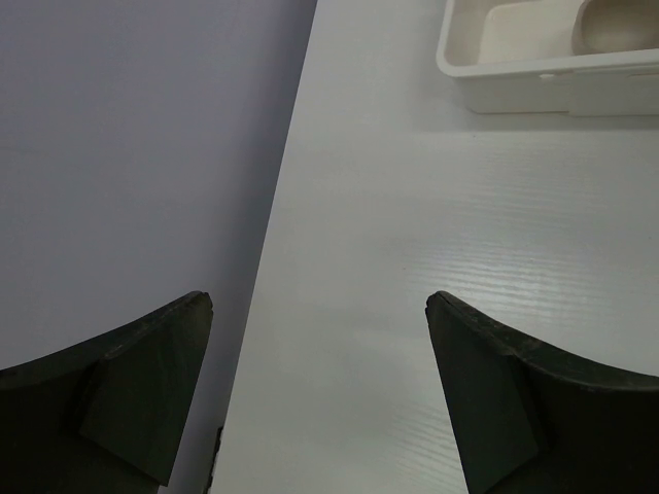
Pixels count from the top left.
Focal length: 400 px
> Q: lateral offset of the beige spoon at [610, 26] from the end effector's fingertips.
right 17.5 centimetres
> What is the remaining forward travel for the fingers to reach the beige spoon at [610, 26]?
17.6 centimetres
